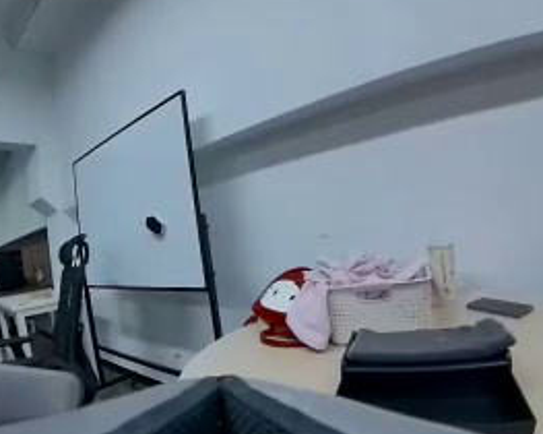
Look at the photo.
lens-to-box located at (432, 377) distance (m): 0.40
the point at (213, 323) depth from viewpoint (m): 1.22
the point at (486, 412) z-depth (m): 0.35
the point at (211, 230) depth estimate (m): 1.61
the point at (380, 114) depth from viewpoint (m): 1.13
